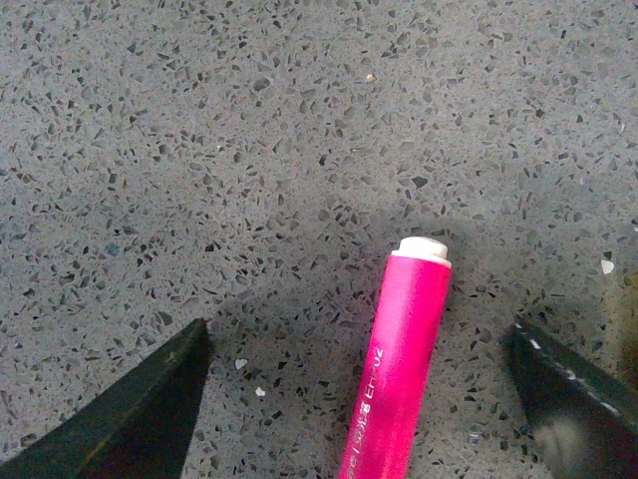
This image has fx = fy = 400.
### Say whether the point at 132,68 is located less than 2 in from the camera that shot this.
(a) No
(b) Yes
a

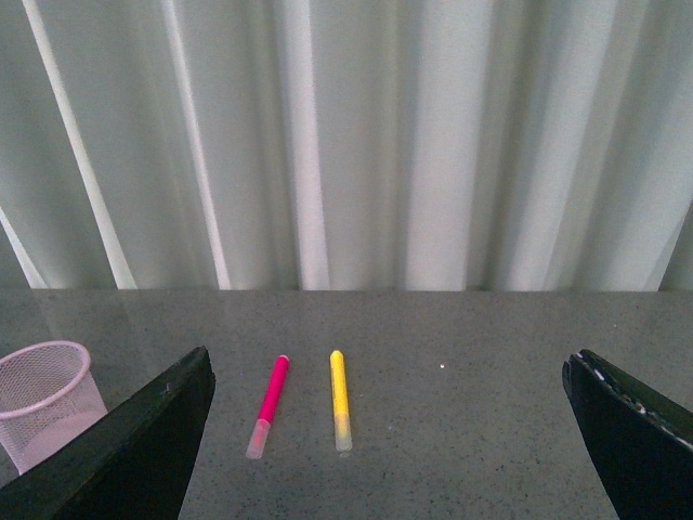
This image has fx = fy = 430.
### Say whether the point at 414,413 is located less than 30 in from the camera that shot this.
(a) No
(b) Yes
b

